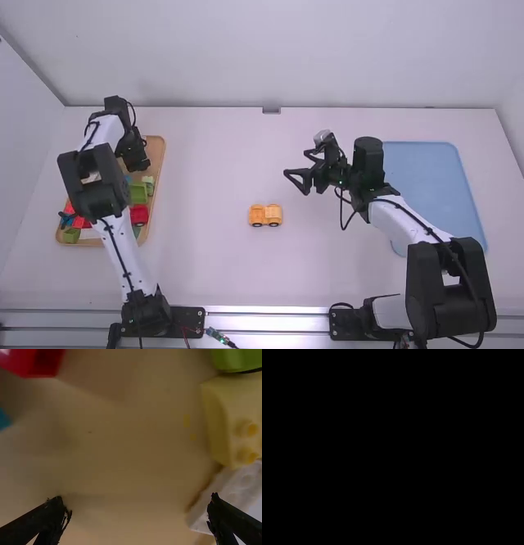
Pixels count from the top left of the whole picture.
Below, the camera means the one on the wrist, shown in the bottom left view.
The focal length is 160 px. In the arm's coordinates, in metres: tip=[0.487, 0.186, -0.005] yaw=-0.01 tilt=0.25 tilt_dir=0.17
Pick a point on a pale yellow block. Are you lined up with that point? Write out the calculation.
Pale yellow block: at (229, 422)
Where the gripper would land: (131, 495)
Gap right in the picture ~ 0.044 m
Gap up in the picture ~ 0.050 m
Picture right, in the arm's axes = (cos(yaw), sin(yaw)) = (cos(-0.01), sin(-0.01)) = (1.000, -0.010)
Picture up, in the arm's axes = (-sin(yaw), cos(yaw)) = (0.010, 1.000)
Move = gap right * picture right + gap up * picture up = 0.044 * (1.000, -0.010) + 0.050 * (0.010, 1.000) = (0.044, 0.050) m
Target = tip + move = (0.487, 0.186) + (0.044, 0.050) = (0.531, 0.236) m
Distance to move = sqrt(0.044**2 + 0.050**2) = 0.067 m
Lined up (within 0.02 m)? 0.067 >= 0.02, so no
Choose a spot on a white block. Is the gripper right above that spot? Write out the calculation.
White block: at (233, 500)
Where the gripper would land: (131, 495)
Gap right in the picture ~ 0.071 m
Gap up in the picture ~ -0.009 m
Picture right, in the arm's axes = (cos(yaw), sin(yaw)) = (cos(-0.01), sin(-0.01)) = (1.000, -0.010)
Picture up, in the arm's axes = (-sin(yaw), cos(yaw)) = (0.010, 1.000)
Move = gap right * picture right + gap up * picture up = 0.071 * (1.000, -0.010) + (-0.009) * (0.010, 1.000) = (0.071, -0.010) m
Target = tip + move = (0.487, 0.186) + (0.071, -0.010) = (0.558, 0.176) m
Distance to move = sqrt(0.071**2 + (-0.010)**2) = 0.072 m
Lined up (within 0.02 m)? 0.072 >= 0.02, so no
